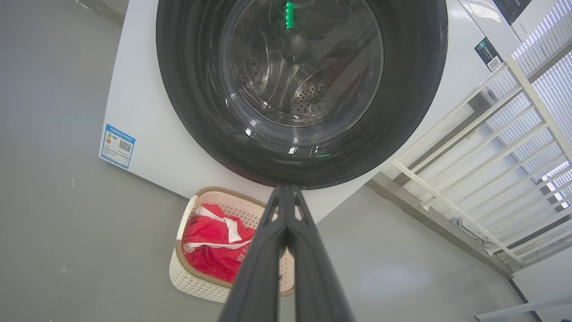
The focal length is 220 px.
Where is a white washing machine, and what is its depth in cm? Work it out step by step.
Pixel: (280, 92)
Edges: (106, 110), (449, 110)
Size in pixels = 449 - 106 = 343 px
Actual size: about 75.8 cm
Distance = focal length * actual size / size in pixels = 220 * 75.8 / 343 = 48.6 cm
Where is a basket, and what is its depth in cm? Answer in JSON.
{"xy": [197, 284], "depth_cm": 42.6}
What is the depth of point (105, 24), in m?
1.05
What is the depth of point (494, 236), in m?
2.03
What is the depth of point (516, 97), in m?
1.34
